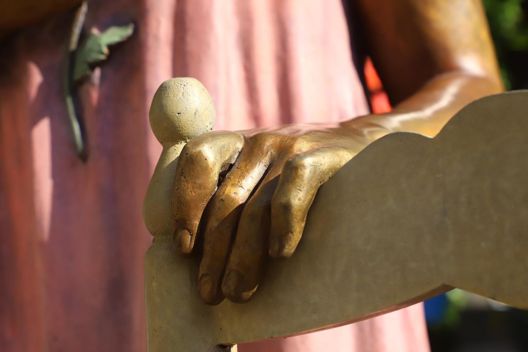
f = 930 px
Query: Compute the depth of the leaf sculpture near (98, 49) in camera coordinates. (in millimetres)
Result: 638 millimeters
